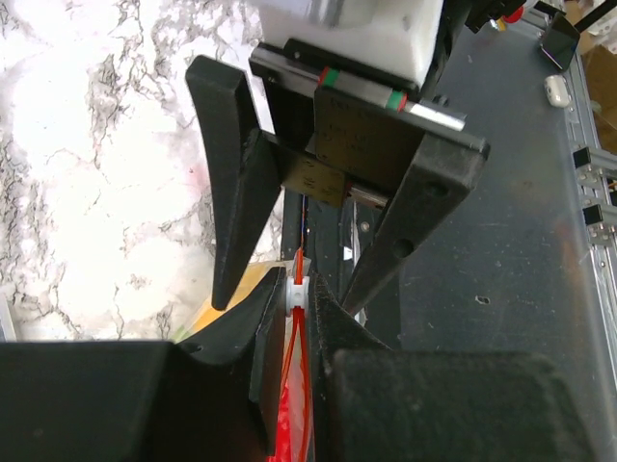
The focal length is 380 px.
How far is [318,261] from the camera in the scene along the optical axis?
0.439 metres

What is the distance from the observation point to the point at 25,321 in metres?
0.318

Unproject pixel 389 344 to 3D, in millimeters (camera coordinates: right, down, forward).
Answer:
(92, 127, 440)

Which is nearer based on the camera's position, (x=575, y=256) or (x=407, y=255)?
(x=407, y=255)

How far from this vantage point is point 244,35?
481mm

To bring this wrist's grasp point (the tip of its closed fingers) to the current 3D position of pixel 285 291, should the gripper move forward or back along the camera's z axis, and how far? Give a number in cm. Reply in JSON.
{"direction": "back", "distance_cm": 3.0}

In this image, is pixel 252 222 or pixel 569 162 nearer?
pixel 252 222

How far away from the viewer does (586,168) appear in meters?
0.662

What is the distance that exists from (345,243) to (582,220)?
1.523 feet

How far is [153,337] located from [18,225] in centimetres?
15.6

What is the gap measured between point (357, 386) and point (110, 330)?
1.207ft

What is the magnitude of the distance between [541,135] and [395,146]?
0.661m

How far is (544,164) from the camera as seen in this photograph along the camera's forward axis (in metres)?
0.640

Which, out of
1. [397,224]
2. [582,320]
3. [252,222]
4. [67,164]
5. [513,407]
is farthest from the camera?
[582,320]

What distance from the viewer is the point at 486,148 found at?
117 millimetres

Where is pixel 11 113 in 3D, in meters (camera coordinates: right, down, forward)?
(-0.286, -0.117, 0.356)

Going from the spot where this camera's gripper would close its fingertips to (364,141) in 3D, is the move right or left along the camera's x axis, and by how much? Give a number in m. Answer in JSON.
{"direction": "right", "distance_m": 0.026}

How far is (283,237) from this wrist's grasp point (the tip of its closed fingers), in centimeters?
28.1

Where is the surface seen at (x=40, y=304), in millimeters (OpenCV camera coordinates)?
(-236, 60, 325)

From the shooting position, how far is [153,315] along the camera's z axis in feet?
1.170

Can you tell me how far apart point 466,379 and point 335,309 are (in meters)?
0.073

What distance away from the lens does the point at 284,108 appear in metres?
0.166

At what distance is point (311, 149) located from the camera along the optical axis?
0.171 meters

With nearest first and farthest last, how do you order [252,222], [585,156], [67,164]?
[252,222] → [67,164] → [585,156]

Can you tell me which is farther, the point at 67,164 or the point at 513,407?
the point at 67,164

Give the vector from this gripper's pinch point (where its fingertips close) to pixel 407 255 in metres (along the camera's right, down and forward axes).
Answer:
(0.044, -0.011, 0.000)

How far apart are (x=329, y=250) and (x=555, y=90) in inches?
22.11
